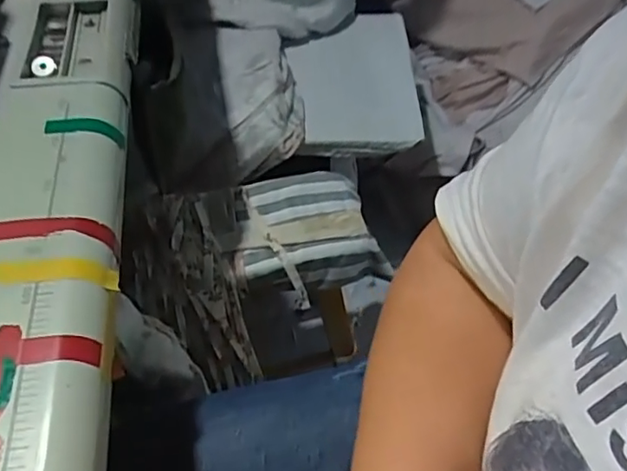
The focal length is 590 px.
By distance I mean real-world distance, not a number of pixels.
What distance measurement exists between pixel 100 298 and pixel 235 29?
0.84 metres

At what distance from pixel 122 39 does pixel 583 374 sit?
519mm

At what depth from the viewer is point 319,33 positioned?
1207 millimetres

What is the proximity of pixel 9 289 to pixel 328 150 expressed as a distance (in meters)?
0.75

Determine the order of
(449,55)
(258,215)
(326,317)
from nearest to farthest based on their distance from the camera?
1. (258,215)
2. (326,317)
3. (449,55)

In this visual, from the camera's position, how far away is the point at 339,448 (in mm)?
460

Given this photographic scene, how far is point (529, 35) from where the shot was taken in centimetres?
134.3

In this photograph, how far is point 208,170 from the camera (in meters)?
1.00

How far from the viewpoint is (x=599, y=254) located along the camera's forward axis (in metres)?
0.23

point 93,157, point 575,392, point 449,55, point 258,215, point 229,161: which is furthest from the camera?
point 449,55

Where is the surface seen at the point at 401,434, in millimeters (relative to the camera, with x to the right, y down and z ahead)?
(45, 103, 302)

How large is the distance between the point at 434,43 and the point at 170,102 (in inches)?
38.67

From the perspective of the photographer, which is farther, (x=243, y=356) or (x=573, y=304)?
(x=243, y=356)

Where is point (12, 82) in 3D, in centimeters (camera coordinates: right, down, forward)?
(-26.0, -13.2, 50.6)

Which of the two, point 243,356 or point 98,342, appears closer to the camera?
point 98,342

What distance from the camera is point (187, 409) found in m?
0.60

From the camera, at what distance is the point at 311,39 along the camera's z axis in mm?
1194

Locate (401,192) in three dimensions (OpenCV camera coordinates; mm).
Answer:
(223, -109, 1485)

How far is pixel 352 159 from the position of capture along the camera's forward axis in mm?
1104

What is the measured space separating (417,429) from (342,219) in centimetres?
56.3

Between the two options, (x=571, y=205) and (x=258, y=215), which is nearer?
(x=571, y=205)

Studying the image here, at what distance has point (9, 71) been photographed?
0.52 meters

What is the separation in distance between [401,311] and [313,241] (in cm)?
48.3
